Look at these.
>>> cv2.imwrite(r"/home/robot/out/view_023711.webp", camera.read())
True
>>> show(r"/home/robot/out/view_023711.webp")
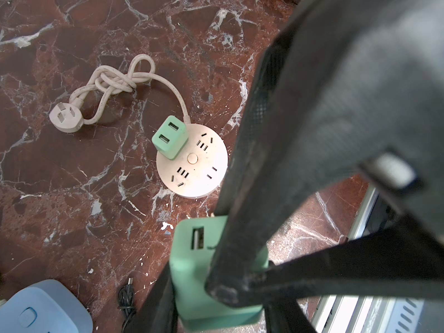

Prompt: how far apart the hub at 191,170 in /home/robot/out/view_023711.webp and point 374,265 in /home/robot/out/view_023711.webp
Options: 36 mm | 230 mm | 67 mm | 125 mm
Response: 230 mm

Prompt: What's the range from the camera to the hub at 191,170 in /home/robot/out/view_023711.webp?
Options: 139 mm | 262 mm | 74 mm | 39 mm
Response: 262 mm

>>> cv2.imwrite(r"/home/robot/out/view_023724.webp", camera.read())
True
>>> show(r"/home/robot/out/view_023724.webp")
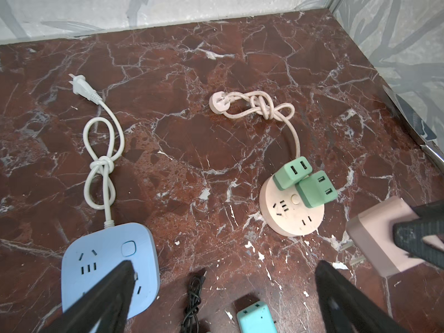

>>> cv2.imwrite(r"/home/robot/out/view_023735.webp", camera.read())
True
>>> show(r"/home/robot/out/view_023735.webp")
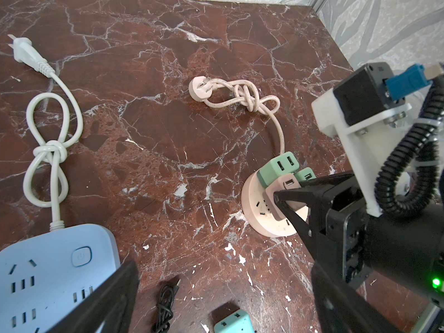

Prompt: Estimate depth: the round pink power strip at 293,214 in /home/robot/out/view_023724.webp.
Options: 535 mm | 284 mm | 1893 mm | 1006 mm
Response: 284 mm

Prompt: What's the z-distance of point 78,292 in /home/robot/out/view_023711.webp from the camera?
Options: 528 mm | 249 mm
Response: 249 mm

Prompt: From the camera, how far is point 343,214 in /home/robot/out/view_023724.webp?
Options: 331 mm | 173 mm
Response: 331 mm

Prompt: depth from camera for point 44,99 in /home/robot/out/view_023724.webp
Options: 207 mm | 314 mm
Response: 314 mm

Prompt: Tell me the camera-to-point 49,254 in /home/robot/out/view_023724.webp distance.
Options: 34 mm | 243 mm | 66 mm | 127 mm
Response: 243 mm

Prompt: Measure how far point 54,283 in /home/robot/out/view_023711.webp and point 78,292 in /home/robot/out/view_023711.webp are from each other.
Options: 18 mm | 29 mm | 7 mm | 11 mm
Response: 29 mm

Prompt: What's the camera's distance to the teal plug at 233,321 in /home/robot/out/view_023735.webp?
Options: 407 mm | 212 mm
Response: 212 mm

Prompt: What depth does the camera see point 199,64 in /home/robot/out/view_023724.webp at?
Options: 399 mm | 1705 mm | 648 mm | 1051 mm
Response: 399 mm

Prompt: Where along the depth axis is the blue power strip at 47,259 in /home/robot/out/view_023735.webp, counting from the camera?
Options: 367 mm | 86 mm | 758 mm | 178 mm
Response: 178 mm

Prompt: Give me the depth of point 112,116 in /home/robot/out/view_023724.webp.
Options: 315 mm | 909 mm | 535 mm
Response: 315 mm

